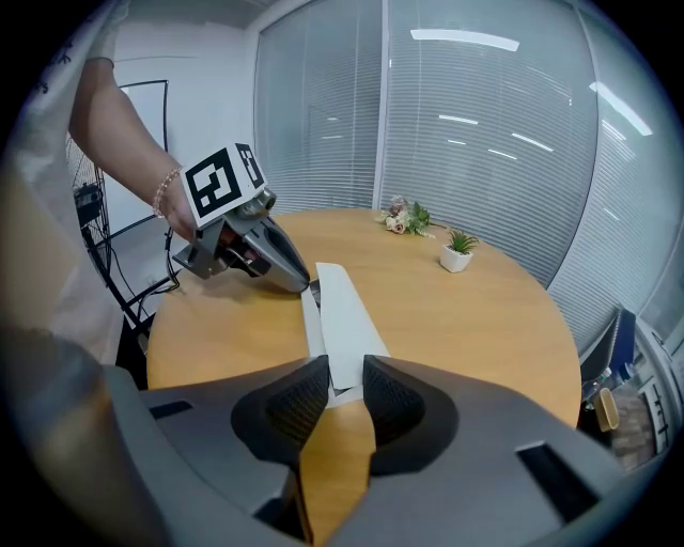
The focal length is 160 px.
Question: Estimate the depth separation of the point at (300, 184) relative to the point at (439, 333). Use mm.
Answer: 888

Question: Find the distance between the point at (227, 234) and the camera. Use mm.
Answer: 152

Question: Checking: how far is the point at (438, 136) from my camera right now (mm)?
Answer: 552

Question: Of the point at (487, 272) and the point at (407, 220), which is a longer way from the camera?
Answer: point at (407, 220)

Question: How far is the point at (404, 218) from where the picture was taken (mm)?
Answer: 500

Question: how far away is the point at (227, 234) from the point at (404, 218)
Use mm.
Answer: 498

Question: Straight-line distance, the point at (487, 272) to the point at (439, 333) (mm)?
Answer: 288

